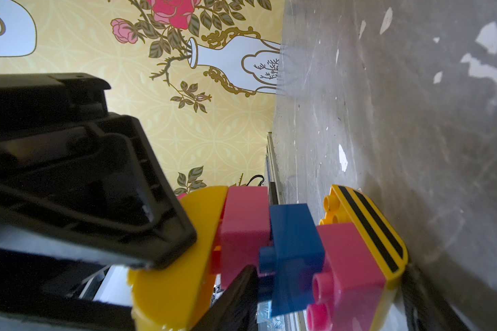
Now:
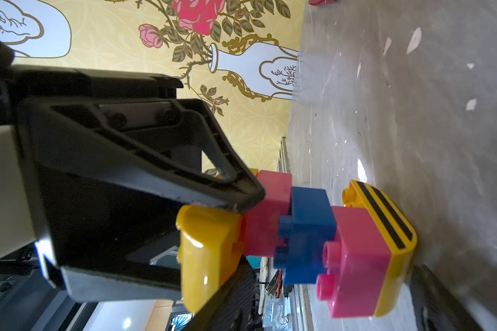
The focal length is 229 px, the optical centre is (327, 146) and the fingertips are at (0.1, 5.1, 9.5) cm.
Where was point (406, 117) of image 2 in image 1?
[381, 97]
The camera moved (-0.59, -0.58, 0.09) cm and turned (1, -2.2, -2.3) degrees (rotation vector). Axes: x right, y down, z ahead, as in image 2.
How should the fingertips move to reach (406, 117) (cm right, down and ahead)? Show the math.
Same point in image 1: (381, 97)
Lens distortion: small, but non-square pixels can throw off triangulation
Estimated depth: about 10.0 cm
Right of the camera = (x - centre x) * depth / focal length = (406 - 327) * 10.0 / 229 = 3.4 cm
Down from the camera = (y - centre y) * depth / focal length = (117 - 146) * 10.0 / 229 = -1.3 cm
From the fingertips = (right, down, depth) - fingertips = (3.4, -1.3, 10.0) - (0.1, 5.1, 9.5) = (3.3, -6.4, 0.5) cm
Is that point where the fingertips would close? no
